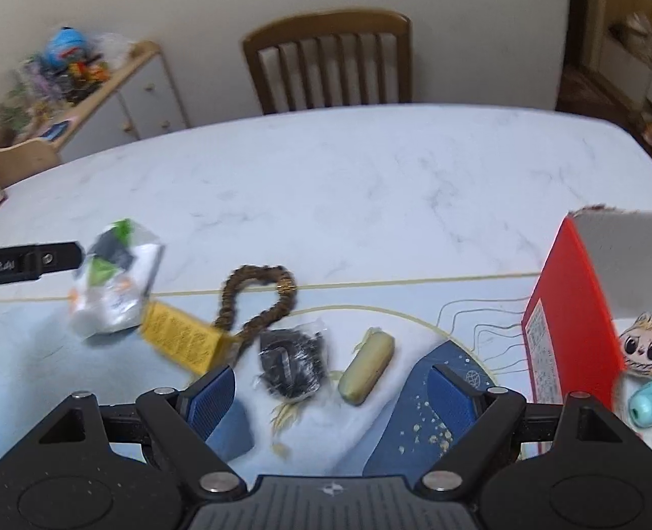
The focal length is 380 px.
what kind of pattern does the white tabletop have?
It has faint grey marble-like veining.

which of the red box at pixel column 574, row 317 and the surface at column 420, row 33 does the camera see from farther away
Reply in plain English.
Ranking the red box at pixel column 574, row 317 and the surface at column 420, row 33 by depth, the farther comes out as the surface at column 420, row 33.

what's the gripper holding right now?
nothing, jaws are open

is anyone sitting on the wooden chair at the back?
no, it's empty

